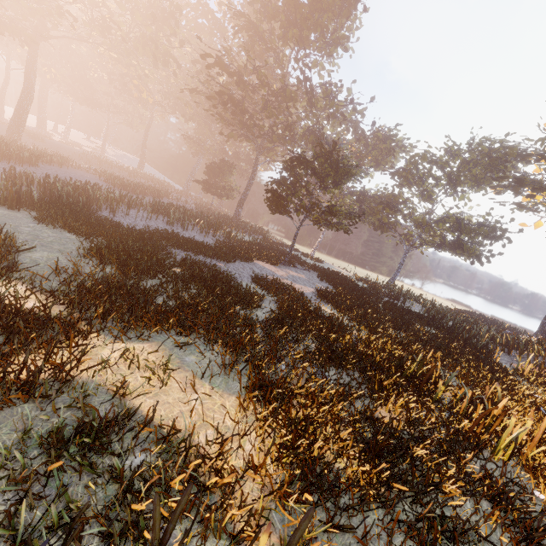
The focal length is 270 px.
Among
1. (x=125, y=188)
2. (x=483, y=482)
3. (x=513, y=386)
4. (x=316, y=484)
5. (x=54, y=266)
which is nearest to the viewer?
(x=316, y=484)

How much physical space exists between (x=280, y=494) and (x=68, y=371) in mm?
3461

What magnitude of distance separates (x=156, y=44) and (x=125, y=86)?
15801 millimetres

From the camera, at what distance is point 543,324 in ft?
93.7

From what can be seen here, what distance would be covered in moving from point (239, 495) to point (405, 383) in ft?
17.5

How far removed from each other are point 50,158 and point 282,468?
3646 centimetres

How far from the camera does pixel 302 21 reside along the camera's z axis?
83.6ft

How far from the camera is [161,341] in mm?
5805

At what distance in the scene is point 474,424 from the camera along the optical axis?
6.04m

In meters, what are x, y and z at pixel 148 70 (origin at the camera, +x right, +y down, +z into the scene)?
(-18.28, -29.64, 39.94)

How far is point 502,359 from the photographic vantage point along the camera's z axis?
49.1 feet

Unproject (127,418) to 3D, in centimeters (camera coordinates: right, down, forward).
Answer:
(-202, 202, 379)

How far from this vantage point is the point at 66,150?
147ft

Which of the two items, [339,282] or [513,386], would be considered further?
[339,282]

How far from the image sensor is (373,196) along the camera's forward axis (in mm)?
36219

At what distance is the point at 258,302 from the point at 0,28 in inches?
1529

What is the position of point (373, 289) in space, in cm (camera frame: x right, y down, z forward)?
(850, 141, 2316)

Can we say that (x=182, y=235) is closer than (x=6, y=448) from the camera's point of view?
No

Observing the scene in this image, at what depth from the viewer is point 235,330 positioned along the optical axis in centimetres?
684

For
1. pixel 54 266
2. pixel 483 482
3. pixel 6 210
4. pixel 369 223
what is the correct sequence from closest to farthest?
1. pixel 483 482
2. pixel 54 266
3. pixel 6 210
4. pixel 369 223

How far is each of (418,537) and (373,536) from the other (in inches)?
32.4

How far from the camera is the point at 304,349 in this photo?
7617 millimetres

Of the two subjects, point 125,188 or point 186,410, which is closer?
point 186,410
